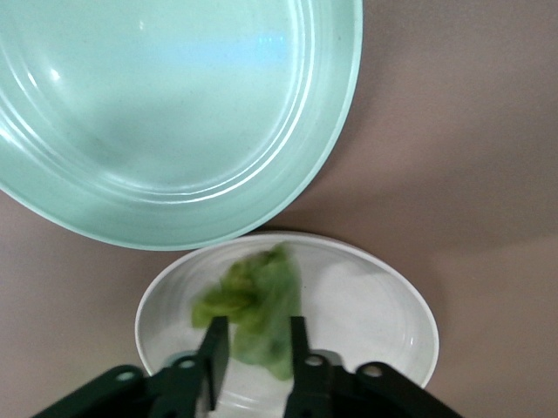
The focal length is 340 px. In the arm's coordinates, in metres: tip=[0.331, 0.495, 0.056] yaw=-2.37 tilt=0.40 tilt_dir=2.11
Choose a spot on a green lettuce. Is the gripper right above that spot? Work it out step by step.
Green lettuce: at (256, 305)
Where the gripper would land: (265, 294)
Error right in the image ≈ -0.006 m
Error up in the image ≈ -0.006 m
Image right, in the arm's axes = (cos(yaw), sin(yaw)) = (cos(-2.37), sin(-2.37)) = (-0.717, -0.697)
Image up, in the arm's axes = (-sin(yaw), cos(yaw)) = (0.697, -0.717)
Move = error right × image right + error up × image up = -0.006 × (-0.717, -0.697) + (-0.006) × (0.697, -0.717) = (0.000, 0.008) m
Goal = tip + move = (0.331, 0.495) + (0.000, 0.008) = (0.331, 0.503) m
Length of the move = √(0.000² + 0.008²) = 0.008 m
Lined up (within 0.02 m)? 0.008 < 0.02, so yes
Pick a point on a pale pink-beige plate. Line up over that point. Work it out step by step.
Pale pink-beige plate: at (376, 313)
Where the gripper would land: (265, 294)
Error right in the image ≈ 0.066 m
Error up in the image ≈ -0.027 m
Image right, in the arm's axes = (cos(yaw), sin(yaw)) = (cos(-2.37), sin(-2.37)) = (-0.717, -0.697)
Image up, in the arm's axes = (-sin(yaw), cos(yaw)) = (0.697, -0.717)
Move = error right × image right + error up × image up = 0.066 × (-0.717, -0.697) + (-0.027) × (0.697, -0.717) = (-0.066, -0.027) m
Goal = tip + move = (0.331, 0.495) + (-0.066, -0.027) = (0.265, 0.468) m
Length of the move = √((-0.066)² + (-0.027)²) = 0.071 m
Lined up before moving (within 0.02 m)? 0.071 ≥ 0.02, so no
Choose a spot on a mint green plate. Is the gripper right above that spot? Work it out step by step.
Mint green plate: at (174, 112)
Where the gripper would land: (265, 294)
Error right in the image ≈ -0.044 m
Error up in the image ≈ 0.096 m
Image right, in the arm's axes = (cos(yaw), sin(yaw)) = (cos(-2.37), sin(-2.37)) = (-0.717, -0.697)
Image up, in the arm's axes = (-sin(yaw), cos(yaw)) = (0.697, -0.717)
Move = error right × image right + error up × image up = -0.044 × (-0.717, -0.697) + 0.096 × (0.697, -0.717) = (0.098, -0.038) m
Goal = tip + move = (0.331, 0.495) + (0.098, -0.038) = (0.429, 0.457) m
Length of the move = √(0.098² + (-0.038)²) = 0.105 m
Lined up (within 0.02 m)? 0.105 ≥ 0.02, so no
